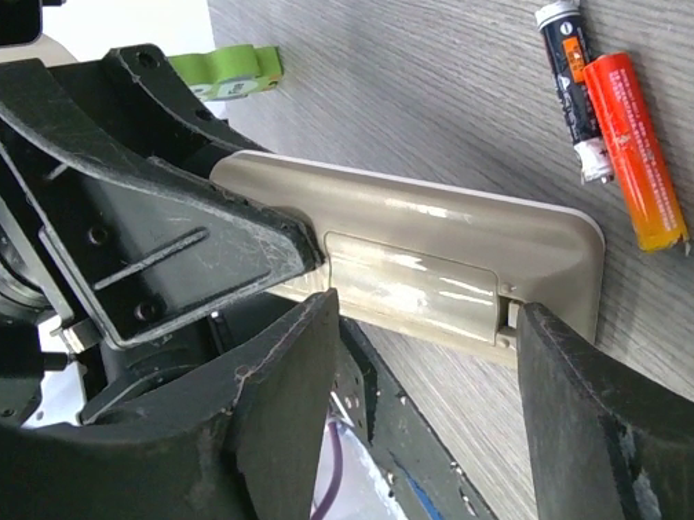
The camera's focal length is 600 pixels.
Prompt: Depth of the orange battery at <614, 84> from the viewer in inches? Roughly is fine. Answer in JSON.
Response: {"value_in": 5}

Prompt: Depth of the dark battery at <556, 18> from the viewer in inches? Roughly is fine. Answer in JSON.
Response: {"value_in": 5}

